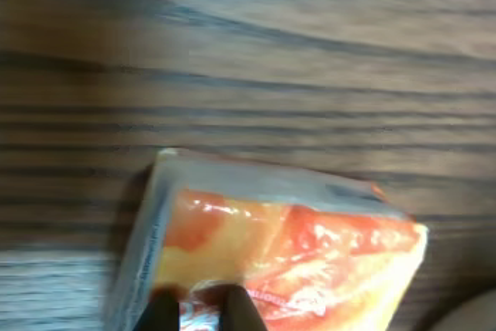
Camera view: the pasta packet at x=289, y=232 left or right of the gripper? right
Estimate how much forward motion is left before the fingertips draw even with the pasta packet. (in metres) 0.007 m
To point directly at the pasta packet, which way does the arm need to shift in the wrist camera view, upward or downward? up
